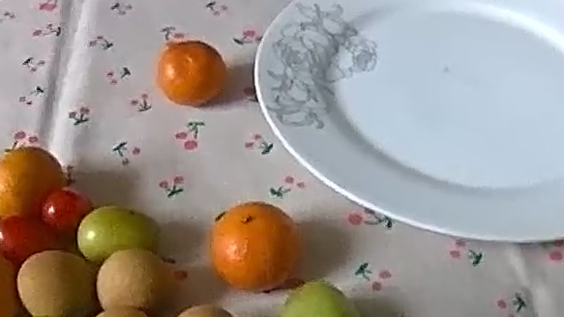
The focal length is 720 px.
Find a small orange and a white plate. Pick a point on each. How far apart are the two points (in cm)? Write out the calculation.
Small orange: pixel (192, 72), depth ≈ 31.5 cm
White plate: pixel (471, 103), depth ≈ 32.1 cm
Offset in the image plane ≈ 12.9 cm
Depth offset = 32.1 − 31.5 = 0.6 cm
Straight-line distance = √(offset in the image plane² + depth offset²) = √(12.9² + 0.6²) = 12.9 cm
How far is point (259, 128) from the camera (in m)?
0.32
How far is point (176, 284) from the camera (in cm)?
25.6
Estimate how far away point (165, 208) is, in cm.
29.3
